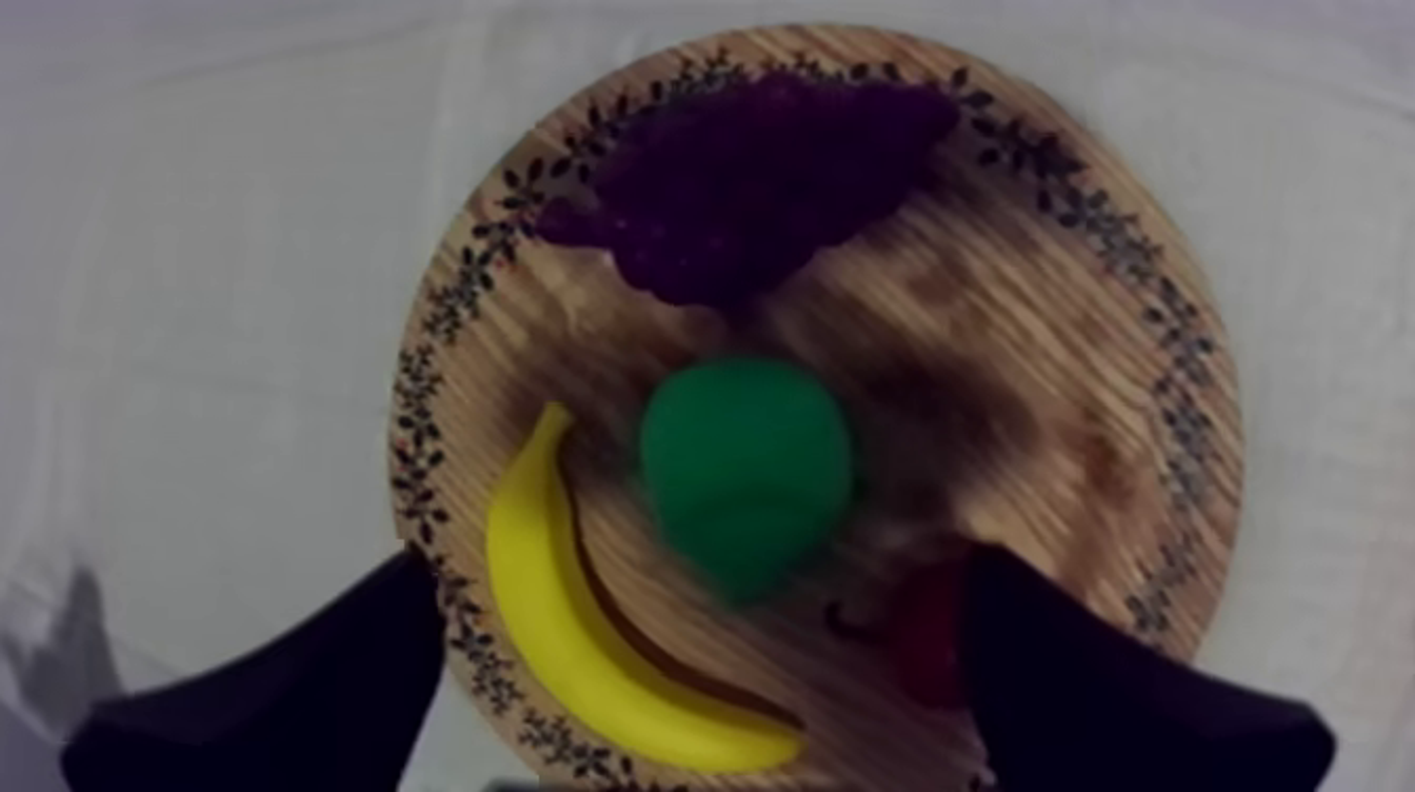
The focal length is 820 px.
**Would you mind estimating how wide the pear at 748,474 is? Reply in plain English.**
The true width of the pear at 748,474 is 6.4 centimetres.

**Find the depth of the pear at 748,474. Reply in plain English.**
The range from the camera to the pear at 748,474 is 21.7 centimetres.

